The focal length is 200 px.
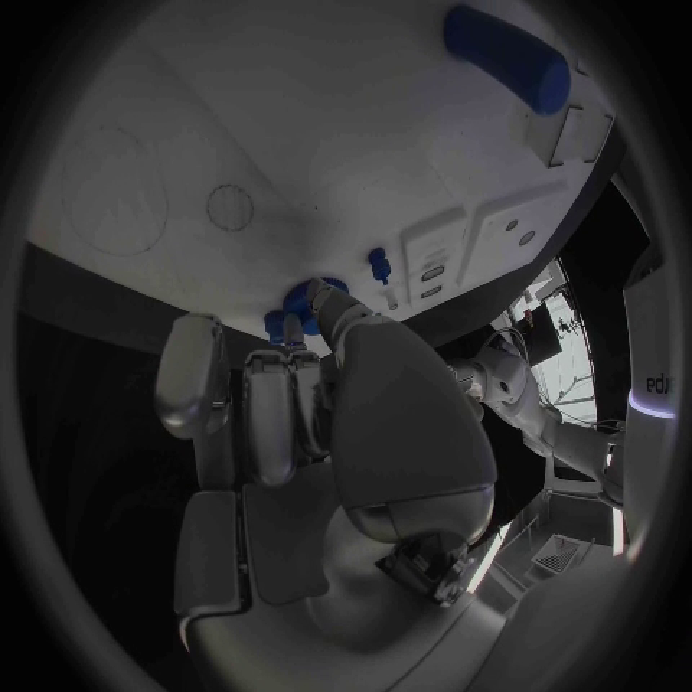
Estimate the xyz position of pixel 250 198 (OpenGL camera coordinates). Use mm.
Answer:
(-42, 55, -75)

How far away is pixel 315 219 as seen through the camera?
3.87 inches

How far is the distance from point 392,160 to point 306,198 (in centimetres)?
4.6

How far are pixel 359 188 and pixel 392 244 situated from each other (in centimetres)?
5.4

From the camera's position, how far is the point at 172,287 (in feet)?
0.32

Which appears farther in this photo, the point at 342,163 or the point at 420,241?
the point at 420,241

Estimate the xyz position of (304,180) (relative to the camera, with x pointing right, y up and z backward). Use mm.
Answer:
(-16, 59, -74)

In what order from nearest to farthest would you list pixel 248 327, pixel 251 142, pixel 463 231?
1. pixel 251 142
2. pixel 463 231
3. pixel 248 327

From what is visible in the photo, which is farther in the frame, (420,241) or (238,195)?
(420,241)

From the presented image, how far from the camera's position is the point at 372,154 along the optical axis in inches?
2.83

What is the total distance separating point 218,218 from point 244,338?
127 millimetres

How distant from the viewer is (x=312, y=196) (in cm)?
8.5

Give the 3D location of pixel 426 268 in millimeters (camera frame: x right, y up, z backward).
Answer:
(76, 55, -157)

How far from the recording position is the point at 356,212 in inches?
4.01

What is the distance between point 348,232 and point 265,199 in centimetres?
5.3

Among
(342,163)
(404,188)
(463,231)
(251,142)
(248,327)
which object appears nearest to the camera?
(251,142)

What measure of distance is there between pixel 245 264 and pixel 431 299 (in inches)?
8.28

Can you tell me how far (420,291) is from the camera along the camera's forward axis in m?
0.19

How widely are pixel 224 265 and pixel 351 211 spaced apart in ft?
0.27

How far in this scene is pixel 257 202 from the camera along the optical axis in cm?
7.8

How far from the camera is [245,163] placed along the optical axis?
0.200 feet

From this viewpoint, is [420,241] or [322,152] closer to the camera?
[322,152]

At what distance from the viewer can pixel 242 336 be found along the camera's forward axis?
187mm
